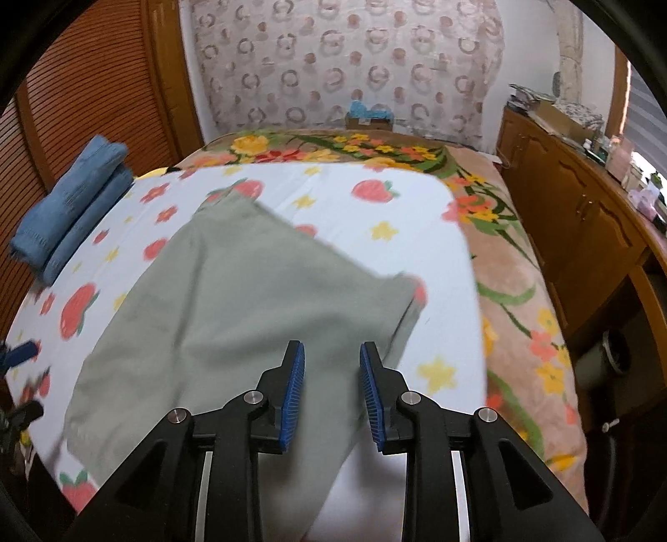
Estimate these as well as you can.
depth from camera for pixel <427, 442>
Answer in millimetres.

Somewhere near 61 millimetres.

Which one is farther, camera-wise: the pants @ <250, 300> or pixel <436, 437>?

The pants @ <250, 300> is farther.

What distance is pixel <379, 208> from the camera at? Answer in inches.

About 10.6 inches.

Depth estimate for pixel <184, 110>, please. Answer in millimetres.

Looks like 1584 millimetres.

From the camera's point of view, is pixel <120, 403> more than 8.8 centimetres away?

yes

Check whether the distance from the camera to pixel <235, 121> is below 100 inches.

yes

